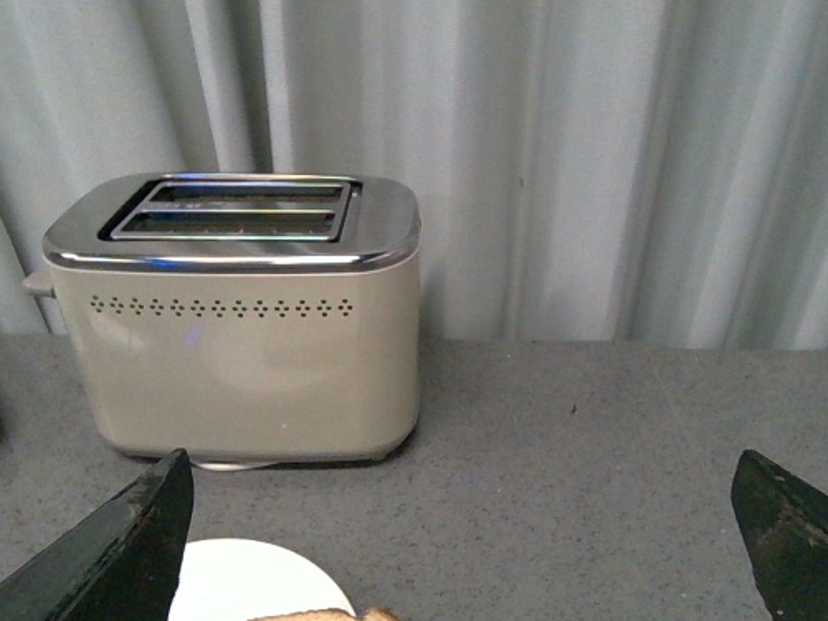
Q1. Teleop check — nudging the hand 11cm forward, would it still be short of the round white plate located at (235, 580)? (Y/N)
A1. Y

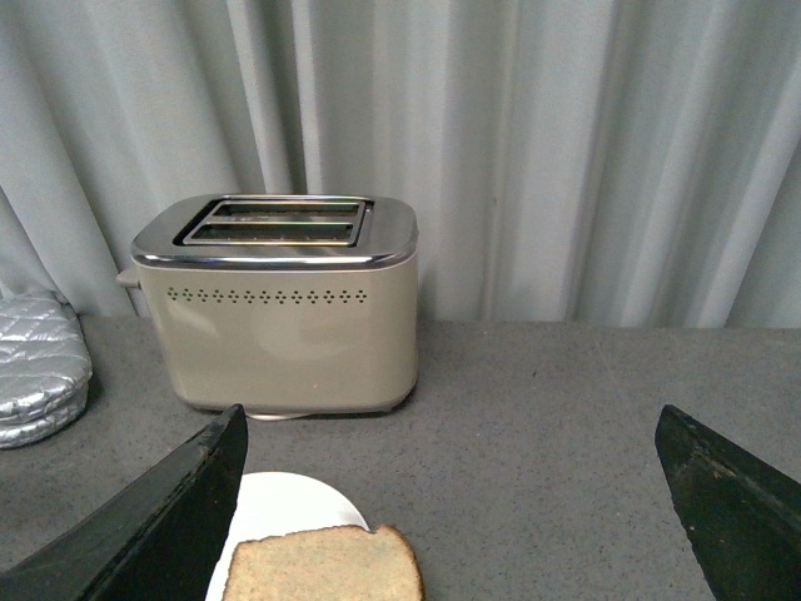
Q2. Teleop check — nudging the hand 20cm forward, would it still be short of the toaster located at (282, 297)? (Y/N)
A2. Y

